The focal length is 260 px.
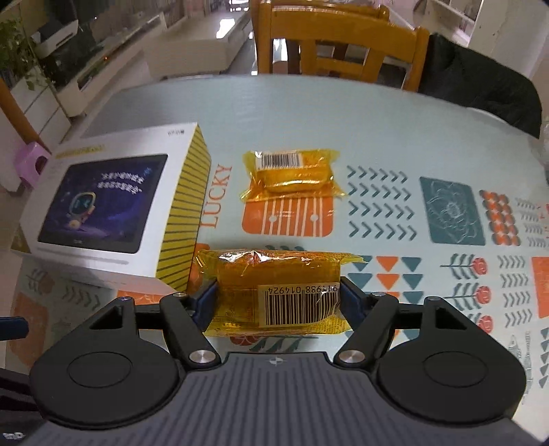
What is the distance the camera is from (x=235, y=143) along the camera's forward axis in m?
0.342

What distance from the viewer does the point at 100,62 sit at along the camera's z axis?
1.626m

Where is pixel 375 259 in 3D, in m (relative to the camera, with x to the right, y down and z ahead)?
(0.105, 0.043, 0.259)

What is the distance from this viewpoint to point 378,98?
40.0cm

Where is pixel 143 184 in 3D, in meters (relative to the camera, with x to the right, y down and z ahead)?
(-0.131, -0.035, 0.222)

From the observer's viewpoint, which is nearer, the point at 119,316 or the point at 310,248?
the point at 119,316

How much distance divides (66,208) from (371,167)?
0.381m

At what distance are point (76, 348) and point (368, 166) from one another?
0.344m

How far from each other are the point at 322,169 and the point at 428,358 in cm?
24.2

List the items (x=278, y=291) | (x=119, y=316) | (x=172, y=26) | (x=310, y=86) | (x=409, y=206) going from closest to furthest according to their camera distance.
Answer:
(x=119, y=316), (x=278, y=291), (x=409, y=206), (x=310, y=86), (x=172, y=26)

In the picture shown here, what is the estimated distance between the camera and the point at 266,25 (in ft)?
1.523

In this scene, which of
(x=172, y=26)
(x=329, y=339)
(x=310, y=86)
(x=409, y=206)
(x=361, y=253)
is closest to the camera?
(x=329, y=339)

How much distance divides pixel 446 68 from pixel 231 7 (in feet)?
8.501

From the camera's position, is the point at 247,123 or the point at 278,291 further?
the point at 247,123

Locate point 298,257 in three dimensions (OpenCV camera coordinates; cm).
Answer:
(1.1, 1.9, 12.8)

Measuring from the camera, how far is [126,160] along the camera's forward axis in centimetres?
23.9

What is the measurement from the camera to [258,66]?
54.5cm

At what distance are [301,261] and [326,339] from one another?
137 millimetres

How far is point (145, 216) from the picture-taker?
205 mm

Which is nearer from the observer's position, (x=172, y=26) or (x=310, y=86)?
(x=310, y=86)

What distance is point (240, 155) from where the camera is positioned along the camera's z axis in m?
0.331

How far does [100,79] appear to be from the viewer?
168.6 centimetres
